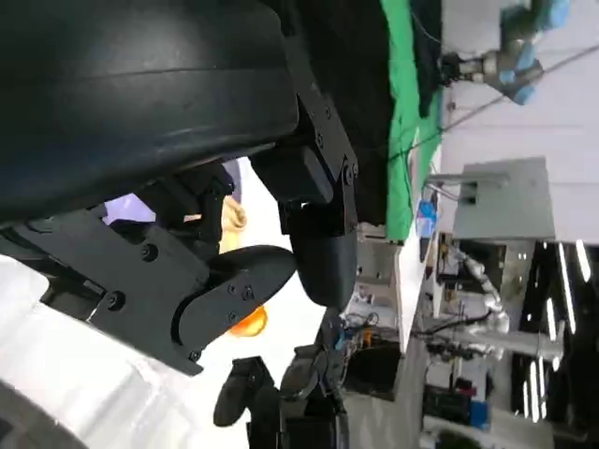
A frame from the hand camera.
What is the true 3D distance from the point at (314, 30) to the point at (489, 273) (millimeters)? Roughly 2562 mm.
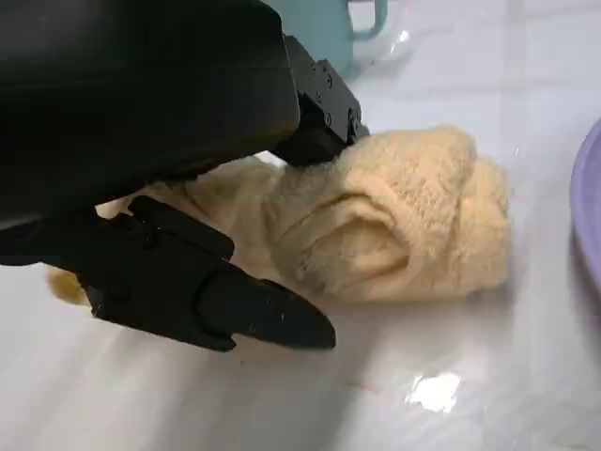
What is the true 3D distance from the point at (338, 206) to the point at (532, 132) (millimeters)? Roughly 136 mm.
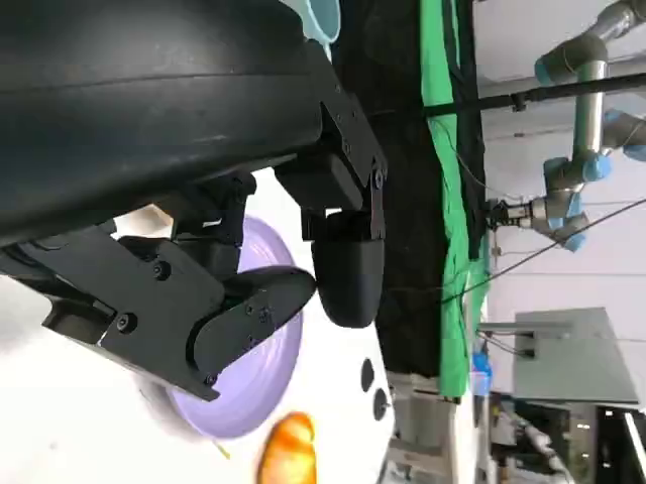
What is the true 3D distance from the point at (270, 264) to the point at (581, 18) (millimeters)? Roughly 1775 mm.
